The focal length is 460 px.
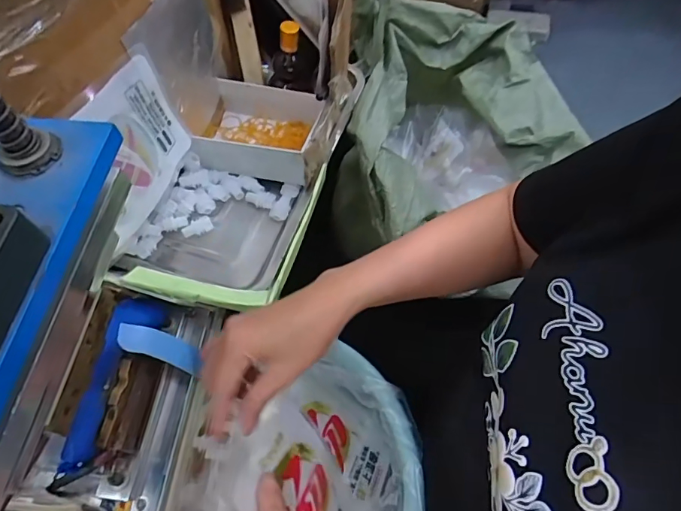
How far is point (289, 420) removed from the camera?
1.422 feet

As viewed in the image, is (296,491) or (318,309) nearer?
(318,309)

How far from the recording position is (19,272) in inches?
8.81

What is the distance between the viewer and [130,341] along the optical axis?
1.256ft

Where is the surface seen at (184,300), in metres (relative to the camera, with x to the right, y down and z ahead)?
(-0.145, 0.042, 0.425)

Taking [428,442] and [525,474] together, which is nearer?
[525,474]

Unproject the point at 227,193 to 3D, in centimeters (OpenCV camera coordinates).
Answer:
(-12.7, -6.9, 51.3)

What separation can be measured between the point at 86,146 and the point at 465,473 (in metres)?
0.472

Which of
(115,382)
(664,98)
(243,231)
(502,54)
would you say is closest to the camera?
(115,382)

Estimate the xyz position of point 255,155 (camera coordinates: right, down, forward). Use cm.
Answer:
(-9.2, -10.8, 49.5)

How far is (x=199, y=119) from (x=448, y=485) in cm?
52.3

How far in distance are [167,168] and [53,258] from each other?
24.8 centimetres

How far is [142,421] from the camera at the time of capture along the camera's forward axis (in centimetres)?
40.0

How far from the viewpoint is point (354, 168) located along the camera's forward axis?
2.391ft

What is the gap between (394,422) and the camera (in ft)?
1.604

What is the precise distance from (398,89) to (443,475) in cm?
58.3

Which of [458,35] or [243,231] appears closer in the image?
[243,231]

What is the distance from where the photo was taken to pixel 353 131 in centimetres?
55.7

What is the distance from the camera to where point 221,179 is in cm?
51.8

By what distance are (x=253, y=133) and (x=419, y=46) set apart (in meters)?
0.431

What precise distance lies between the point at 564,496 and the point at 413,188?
0.412 meters

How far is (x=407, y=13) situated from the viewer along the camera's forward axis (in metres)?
0.794

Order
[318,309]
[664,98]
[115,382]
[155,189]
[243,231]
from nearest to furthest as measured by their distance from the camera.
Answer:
[318,309], [115,382], [155,189], [243,231], [664,98]
